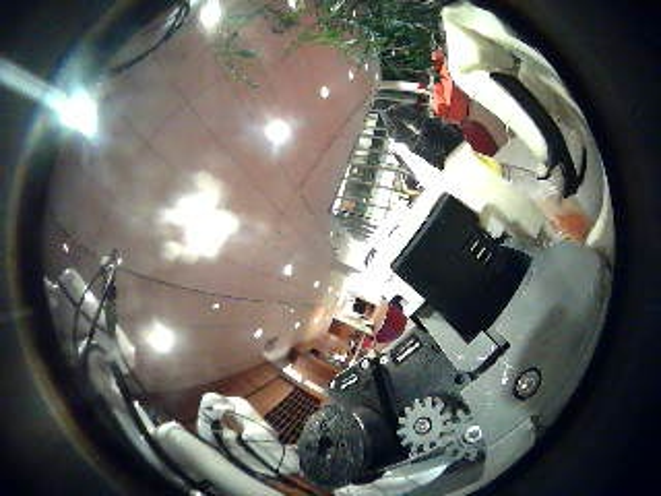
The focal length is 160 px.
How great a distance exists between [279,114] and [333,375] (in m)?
6.666

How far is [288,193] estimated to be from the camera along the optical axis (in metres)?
2.877

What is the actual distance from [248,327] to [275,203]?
270.8cm

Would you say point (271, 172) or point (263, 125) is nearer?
point (263, 125)

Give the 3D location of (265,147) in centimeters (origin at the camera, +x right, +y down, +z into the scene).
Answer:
(-94.0, -148.4, 208.0)

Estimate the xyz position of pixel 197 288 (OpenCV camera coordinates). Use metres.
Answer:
(-1.874, 0.627, 1.826)

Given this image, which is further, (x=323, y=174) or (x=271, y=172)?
(x=323, y=174)

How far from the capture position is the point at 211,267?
77.84 inches

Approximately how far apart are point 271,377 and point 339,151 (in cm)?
646.8

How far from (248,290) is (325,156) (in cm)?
337.3

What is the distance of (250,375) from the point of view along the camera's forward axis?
10.234ft

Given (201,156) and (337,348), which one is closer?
(201,156)

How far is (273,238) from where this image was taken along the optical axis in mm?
2965

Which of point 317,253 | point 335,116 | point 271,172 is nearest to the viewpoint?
point 271,172

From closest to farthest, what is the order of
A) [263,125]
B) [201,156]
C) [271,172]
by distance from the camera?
[201,156] → [263,125] → [271,172]

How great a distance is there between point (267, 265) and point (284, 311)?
1.725 meters

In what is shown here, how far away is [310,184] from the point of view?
3.368m

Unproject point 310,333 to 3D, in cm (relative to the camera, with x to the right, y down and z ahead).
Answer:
(-65.6, 360.3, 587.6)

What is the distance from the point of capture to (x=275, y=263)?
3.243 metres

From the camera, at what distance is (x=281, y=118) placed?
207.6 cm

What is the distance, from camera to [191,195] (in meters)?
1.439

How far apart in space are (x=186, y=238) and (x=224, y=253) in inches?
24.79

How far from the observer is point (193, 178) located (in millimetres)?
1387
